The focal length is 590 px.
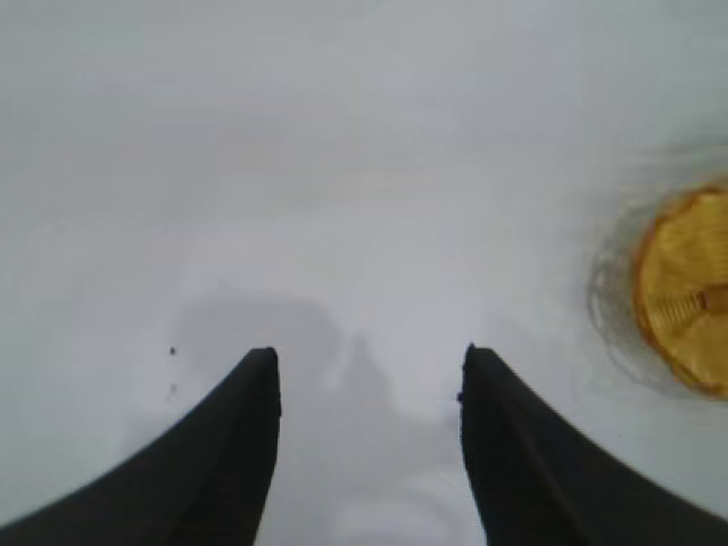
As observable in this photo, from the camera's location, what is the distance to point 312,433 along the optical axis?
0.308m

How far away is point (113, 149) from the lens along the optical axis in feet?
1.098

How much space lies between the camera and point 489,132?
1.115ft

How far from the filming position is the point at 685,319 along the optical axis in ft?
0.992

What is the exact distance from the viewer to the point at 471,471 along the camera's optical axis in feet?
0.372

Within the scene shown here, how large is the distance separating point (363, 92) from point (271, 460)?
0.265 meters

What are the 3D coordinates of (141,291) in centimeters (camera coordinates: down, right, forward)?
(1.8, -12.5, 32.1)

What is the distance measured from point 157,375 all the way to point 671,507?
0.287 meters

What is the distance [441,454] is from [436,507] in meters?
0.026

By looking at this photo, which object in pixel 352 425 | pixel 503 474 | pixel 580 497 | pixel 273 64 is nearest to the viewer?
pixel 580 497

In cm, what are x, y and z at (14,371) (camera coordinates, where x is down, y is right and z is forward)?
(6.0, -18.8, 31.2)

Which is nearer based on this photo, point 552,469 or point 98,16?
point 552,469

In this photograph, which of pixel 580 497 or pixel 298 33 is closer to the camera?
pixel 580 497

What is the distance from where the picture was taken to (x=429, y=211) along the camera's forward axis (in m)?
0.331

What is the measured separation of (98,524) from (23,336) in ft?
0.974

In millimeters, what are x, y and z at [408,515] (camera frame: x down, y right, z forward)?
(132, 19, 301)

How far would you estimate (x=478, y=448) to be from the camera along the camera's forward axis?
108 millimetres

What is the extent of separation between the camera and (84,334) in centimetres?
31.6

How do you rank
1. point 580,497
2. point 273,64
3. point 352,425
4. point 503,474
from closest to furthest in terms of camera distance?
point 580,497 → point 503,474 → point 352,425 → point 273,64

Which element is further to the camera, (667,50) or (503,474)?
(667,50)

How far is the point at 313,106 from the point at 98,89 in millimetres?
124

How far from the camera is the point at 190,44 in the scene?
346 mm

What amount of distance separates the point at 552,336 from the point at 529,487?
0.251m
